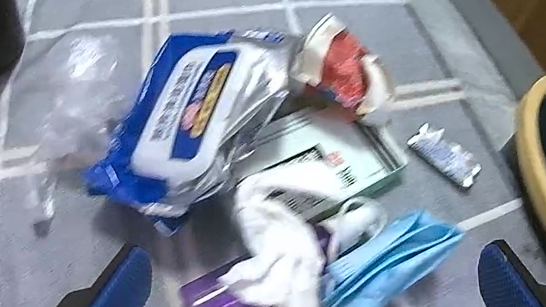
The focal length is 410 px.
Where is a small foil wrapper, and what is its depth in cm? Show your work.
Location: (443, 157)
Endpoints: (416, 131), (475, 180)
Size in the image = sqrt((475 - 416)^2 + (180 - 131)^2) = 77 px
Actual size: about 5.9 cm
Distance = focal length * actual size / size in the image = 410 * 5.9 / 77 = 31.4 cm
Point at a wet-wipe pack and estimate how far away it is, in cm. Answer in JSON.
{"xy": [194, 113], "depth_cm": 22.7}
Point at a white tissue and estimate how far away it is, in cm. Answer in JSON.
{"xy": [280, 266], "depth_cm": 19.2}
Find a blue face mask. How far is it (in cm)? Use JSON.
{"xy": [386, 260], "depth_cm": 21.4}
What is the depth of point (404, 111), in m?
0.328
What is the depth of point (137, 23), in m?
0.315
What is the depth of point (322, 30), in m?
0.296
